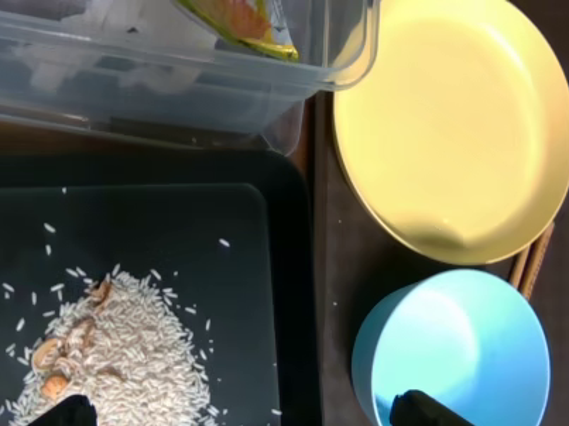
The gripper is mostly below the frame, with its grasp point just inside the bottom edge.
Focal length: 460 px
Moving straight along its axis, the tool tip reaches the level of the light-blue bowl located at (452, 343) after 17 centimeters.
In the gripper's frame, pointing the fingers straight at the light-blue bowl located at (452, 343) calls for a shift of 14 centimeters right and 11 centimeters down.
